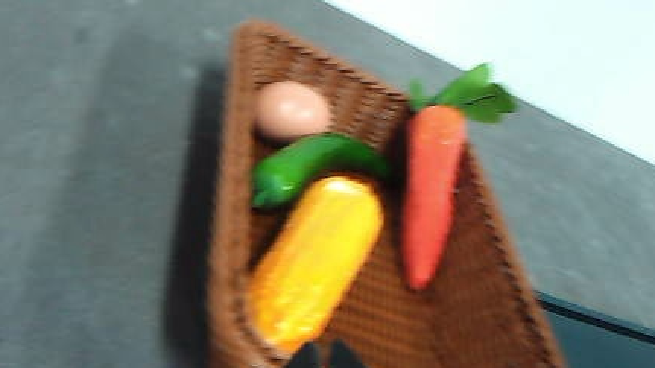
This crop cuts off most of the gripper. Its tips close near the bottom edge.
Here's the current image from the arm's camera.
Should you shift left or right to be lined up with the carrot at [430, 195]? right
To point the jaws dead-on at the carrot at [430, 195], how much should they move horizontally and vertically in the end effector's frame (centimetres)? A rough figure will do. 7 to the right; 9 down
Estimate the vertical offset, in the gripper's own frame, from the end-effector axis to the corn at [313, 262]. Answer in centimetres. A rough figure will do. 7 down
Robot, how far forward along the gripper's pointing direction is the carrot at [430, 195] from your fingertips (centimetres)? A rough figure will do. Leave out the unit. 32
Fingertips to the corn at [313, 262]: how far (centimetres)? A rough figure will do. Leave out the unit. 20
